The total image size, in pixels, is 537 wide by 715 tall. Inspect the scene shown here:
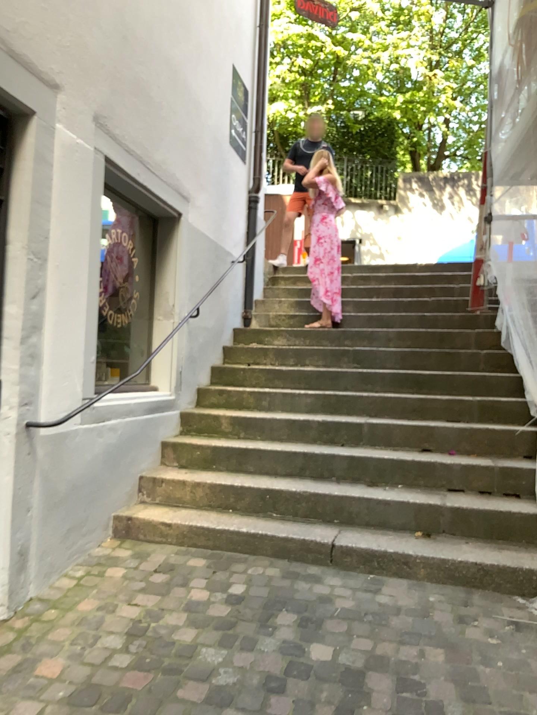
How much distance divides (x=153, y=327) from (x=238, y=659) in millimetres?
2579

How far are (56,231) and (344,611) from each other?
6.85ft

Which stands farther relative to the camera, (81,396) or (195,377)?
(195,377)

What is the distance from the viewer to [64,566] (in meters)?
2.92

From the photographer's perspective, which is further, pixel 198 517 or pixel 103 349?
pixel 103 349

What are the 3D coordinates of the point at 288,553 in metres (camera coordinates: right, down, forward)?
(0.09, 1.01, 3.10)

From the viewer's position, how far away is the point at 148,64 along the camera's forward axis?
3.59 metres

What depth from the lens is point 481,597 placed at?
2.69 metres

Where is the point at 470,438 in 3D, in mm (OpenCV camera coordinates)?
(1250, 519, 3768)

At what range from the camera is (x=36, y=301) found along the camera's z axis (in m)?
2.62

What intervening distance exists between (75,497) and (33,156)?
5.24ft

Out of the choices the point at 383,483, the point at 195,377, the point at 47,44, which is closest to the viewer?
the point at 47,44

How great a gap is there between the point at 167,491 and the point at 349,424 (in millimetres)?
1265

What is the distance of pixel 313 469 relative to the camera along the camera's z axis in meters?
3.71

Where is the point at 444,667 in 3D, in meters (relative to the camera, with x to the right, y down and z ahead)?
(0.63, 1.12, 2.17)

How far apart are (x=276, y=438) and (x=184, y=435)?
2.08 ft

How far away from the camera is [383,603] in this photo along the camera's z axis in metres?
2.62

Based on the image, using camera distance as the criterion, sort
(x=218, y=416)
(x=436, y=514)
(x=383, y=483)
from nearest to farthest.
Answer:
1. (x=436, y=514)
2. (x=383, y=483)
3. (x=218, y=416)

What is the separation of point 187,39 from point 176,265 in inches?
62.5

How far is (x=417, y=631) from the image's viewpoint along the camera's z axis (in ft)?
7.89

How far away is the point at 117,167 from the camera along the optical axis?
333 cm

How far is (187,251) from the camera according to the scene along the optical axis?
14.7 feet

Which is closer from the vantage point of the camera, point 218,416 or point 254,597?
point 254,597
